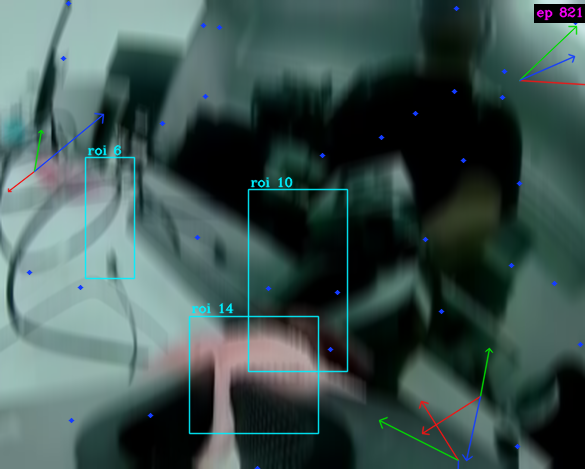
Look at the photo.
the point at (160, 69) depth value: 585 millimeters
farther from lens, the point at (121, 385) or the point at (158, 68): the point at (158, 68)
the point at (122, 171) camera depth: 552 millimeters
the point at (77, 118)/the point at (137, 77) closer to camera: the point at (77, 118)
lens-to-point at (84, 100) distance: 426 millimeters
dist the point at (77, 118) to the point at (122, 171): 244 millimeters
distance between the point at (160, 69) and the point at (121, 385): 911 millimeters
